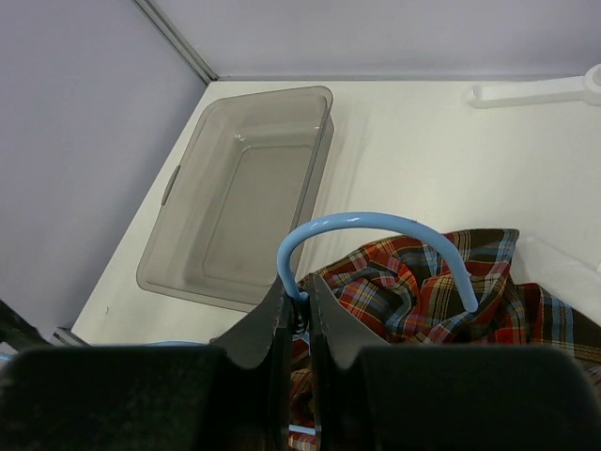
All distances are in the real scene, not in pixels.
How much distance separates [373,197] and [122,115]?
0.619 metres

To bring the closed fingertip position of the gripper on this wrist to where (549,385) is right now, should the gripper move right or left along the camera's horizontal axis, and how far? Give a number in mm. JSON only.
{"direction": "right", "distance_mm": 23}

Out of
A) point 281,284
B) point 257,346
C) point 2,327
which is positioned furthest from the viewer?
point 2,327

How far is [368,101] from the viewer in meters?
0.734

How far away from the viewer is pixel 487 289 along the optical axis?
0.454 m

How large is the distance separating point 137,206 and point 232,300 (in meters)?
0.481

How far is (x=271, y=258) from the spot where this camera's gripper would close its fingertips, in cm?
52.3

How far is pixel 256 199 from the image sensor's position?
745 millimetres

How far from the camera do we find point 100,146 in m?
0.822

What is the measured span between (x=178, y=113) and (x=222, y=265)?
1.618 feet

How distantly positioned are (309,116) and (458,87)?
0.282 meters

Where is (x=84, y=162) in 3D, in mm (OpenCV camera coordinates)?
(-482, -148, 798)

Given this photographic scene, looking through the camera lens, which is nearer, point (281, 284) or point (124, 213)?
point (281, 284)

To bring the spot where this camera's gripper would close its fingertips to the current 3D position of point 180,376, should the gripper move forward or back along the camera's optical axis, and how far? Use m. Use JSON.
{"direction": "back", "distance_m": 0.116}

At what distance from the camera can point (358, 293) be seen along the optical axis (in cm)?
52.3

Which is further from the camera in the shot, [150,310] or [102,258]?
[102,258]

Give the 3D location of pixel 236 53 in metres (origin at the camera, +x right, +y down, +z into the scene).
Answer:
(-0.164, -0.425, 0.881)

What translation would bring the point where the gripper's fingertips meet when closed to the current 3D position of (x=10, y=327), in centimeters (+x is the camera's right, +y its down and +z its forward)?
(-22.5, 5.6, 13.2)

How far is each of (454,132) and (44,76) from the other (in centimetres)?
77.2

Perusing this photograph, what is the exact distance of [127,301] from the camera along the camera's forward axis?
77.6cm

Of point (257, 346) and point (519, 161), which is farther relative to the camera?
point (519, 161)

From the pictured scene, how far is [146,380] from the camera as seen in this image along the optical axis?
3.2cm

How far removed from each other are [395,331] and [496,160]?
0.311m

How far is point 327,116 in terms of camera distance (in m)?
0.633

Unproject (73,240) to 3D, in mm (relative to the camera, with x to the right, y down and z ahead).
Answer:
(-516, 24, 816)

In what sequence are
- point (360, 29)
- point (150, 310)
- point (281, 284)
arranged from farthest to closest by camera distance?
point (150, 310)
point (360, 29)
point (281, 284)

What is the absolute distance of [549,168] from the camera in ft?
1.743
